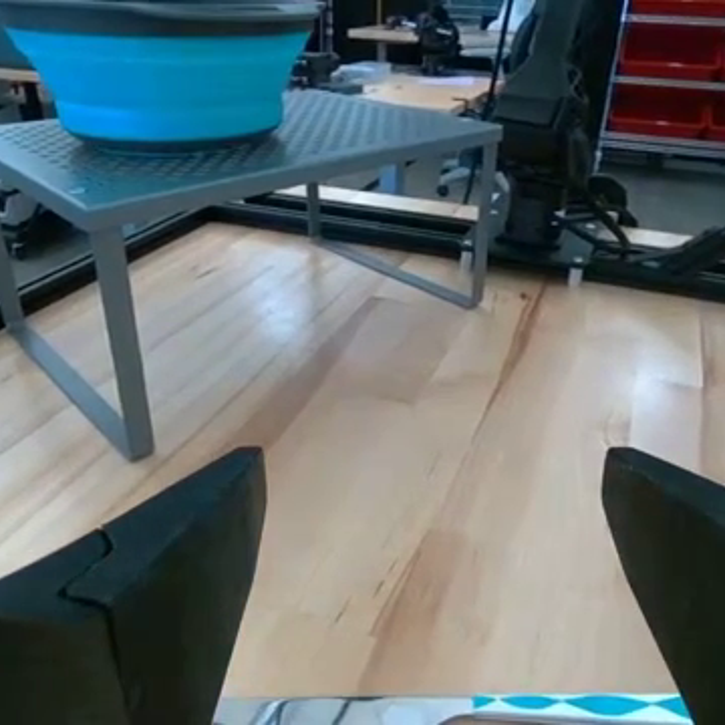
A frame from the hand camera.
Which way and how far, horizontally and vertically, to line the fingers up with the blue bowl at pixel [162, 73] in millimetres? Positive means left and down. [127, -85]
How far in front of the tool tip does the blue bowl at pixel [162, 73] sit along the approach axis, ignoring sideways offset in millimetres? 280
